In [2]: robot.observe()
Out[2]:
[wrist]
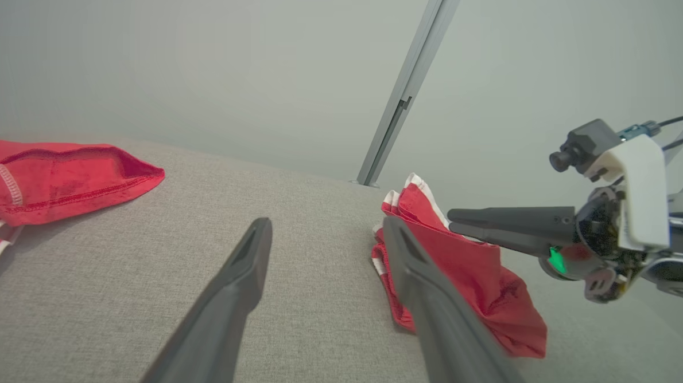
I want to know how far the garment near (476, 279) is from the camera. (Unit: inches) 10.1 inches
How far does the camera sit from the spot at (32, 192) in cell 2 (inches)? 7.8 inches
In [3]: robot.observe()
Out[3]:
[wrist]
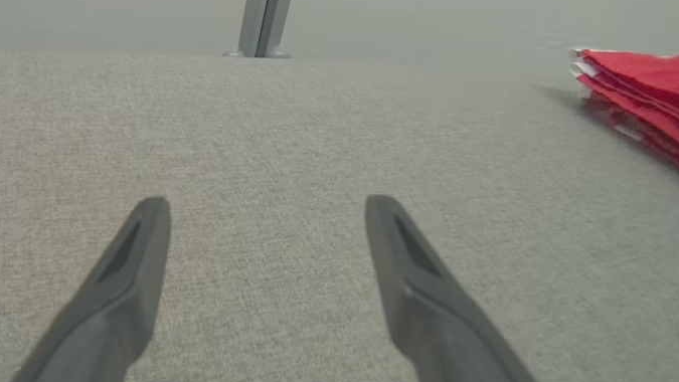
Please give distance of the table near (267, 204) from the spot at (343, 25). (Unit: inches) 22.2 inches
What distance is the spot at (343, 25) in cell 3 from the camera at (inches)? 28.6 inches
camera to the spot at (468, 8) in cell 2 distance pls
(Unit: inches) 25.5 inches
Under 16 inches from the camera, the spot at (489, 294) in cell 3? Yes
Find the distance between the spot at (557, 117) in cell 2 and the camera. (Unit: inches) 33.4 inches
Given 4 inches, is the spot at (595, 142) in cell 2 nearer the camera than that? No
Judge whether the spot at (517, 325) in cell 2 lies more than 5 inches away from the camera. Yes
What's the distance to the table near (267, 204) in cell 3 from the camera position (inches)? 8.7 inches
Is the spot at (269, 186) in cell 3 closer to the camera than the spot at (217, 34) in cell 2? Yes
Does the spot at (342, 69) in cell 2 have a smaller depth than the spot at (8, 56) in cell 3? No
